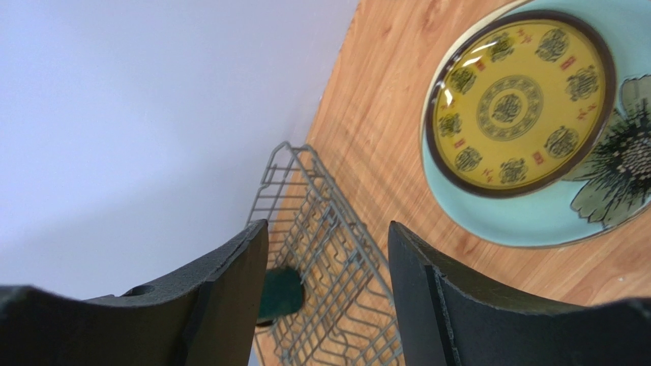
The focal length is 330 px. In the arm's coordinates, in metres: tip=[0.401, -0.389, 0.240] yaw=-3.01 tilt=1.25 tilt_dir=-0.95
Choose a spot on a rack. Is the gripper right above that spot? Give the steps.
Rack: at (321, 251)
Spot straight below the gripper: (524, 228)
Gap right in the picture: about -0.336 m
Gap up in the picture: about -0.043 m
Picture right, in the arm's axes = (cos(yaw), sin(yaw)) = (cos(-3.01), sin(-3.01)) = (-0.991, -0.131)
Picture up, in the arm's axes = (-sin(yaw), cos(yaw)) = (0.131, -0.991)
Move = gap right * picture right + gap up * picture up = -0.336 * (-0.991, -0.131) + (-0.043) * (0.131, -0.991) = (0.327, 0.087) m
Goal = tip + move = (0.401, -0.389) + (0.327, 0.087) = (0.728, -0.302) m
Distance to move = sqrt(0.327^2 + 0.087^2) = 0.338 m
Lined up (within 0.02 m)? 0.338 >= 0.02, so no
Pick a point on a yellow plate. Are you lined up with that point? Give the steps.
Yellow plate: at (519, 107)
Spot straight below the gripper: (524, 228)
Gap right in the picture: about -0.001 m
Gap up in the picture: about 0.099 m
Picture right, in the arm's axes = (cos(yaw), sin(yaw)) = (cos(-3.01), sin(-3.01)) = (-0.991, -0.131)
Picture up, in the arm's axes = (-sin(yaw), cos(yaw)) = (0.131, -0.991)
Move = gap right * picture right + gap up * picture up = -0.001 * (-0.991, -0.131) + 0.099 * (0.131, -0.991) = (0.014, -0.098) m
Goal = tip + move = (0.401, -0.389) + (0.014, -0.098) = (0.415, -0.487) m
Distance to move = sqrt(0.014^2 + (-0.098)^2) = 0.099 m
Lined up (within 0.02 m)? 0.099 >= 0.02, so no
